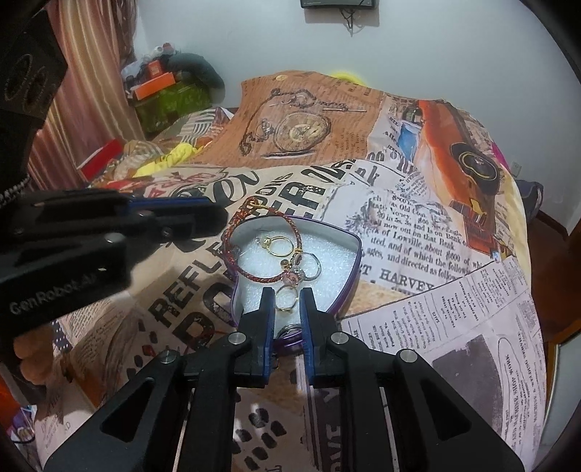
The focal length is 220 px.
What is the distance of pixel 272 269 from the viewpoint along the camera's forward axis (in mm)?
158

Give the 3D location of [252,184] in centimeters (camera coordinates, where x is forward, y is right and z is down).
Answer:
(29.4, -4.1, -7.4)

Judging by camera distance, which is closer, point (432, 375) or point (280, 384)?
point (432, 375)

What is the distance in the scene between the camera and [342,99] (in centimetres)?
47.4

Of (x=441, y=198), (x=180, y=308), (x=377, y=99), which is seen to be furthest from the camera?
(x=377, y=99)

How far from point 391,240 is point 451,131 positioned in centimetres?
49.1

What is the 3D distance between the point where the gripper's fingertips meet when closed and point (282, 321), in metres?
0.013

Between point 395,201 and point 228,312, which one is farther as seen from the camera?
point 395,201

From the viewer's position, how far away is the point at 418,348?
120 millimetres

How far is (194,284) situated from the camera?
168 millimetres

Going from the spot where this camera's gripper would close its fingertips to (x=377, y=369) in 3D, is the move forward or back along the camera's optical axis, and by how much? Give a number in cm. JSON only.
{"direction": "back", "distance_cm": 6.5}

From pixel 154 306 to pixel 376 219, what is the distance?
208 millimetres

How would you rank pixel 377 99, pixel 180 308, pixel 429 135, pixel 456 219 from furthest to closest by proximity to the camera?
pixel 377 99 > pixel 429 135 > pixel 456 219 > pixel 180 308

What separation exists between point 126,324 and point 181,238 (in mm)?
109

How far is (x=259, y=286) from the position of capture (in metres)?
0.147

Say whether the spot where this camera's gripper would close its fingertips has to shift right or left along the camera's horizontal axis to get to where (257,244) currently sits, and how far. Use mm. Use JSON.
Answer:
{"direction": "left", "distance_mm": 21}

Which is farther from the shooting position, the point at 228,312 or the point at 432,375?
the point at 228,312

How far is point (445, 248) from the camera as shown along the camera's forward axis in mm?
167

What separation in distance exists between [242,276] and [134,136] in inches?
74.96

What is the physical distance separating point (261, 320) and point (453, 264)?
0.174 m

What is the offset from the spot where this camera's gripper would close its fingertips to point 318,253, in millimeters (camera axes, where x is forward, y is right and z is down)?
(31, 24, -27)

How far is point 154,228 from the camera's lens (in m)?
0.083

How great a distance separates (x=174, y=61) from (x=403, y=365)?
5.627 ft

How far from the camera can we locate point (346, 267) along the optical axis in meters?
0.150

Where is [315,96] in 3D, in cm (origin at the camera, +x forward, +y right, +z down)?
(47.5, 7.9, -35.9)

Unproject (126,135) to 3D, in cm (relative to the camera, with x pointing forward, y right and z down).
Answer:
(132.6, -125.2, -83.6)

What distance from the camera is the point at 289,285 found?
148 mm
